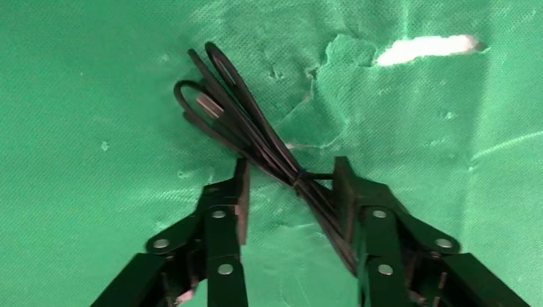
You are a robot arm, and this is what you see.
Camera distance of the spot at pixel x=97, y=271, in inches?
6.2 inches
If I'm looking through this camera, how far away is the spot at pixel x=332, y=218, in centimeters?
15.9 centimeters
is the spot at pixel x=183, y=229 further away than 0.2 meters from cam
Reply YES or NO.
NO
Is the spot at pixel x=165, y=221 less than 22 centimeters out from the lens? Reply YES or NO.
YES
